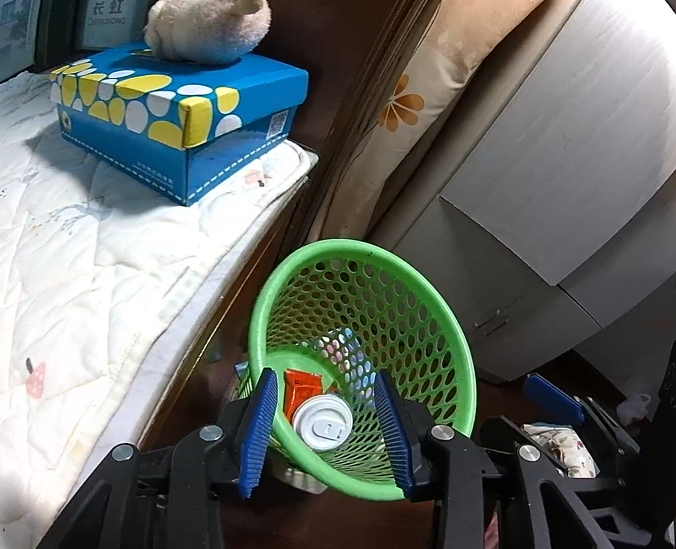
Give a pixel on any lid, and its distance along the optical axis in centimeters. column 322, row 423, 40.8 centimeters
What depth does the camera see the blue spotted box at pixel column 181, row 114 at (centimeters)? ~13.9 centimeters
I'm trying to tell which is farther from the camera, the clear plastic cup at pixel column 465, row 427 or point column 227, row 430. I can't spot any clear plastic cup.
